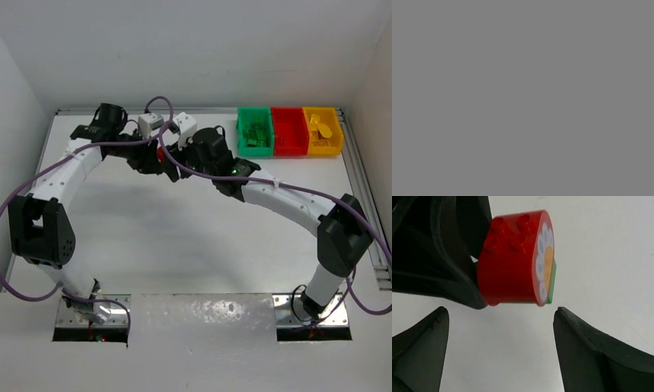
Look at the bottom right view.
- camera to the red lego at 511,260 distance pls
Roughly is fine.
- 6 inches
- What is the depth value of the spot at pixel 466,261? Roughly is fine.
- 6 inches
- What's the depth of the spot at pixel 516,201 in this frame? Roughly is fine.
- 16 inches
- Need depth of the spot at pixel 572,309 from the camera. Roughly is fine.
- 15 inches
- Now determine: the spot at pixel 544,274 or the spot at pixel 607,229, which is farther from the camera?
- the spot at pixel 607,229
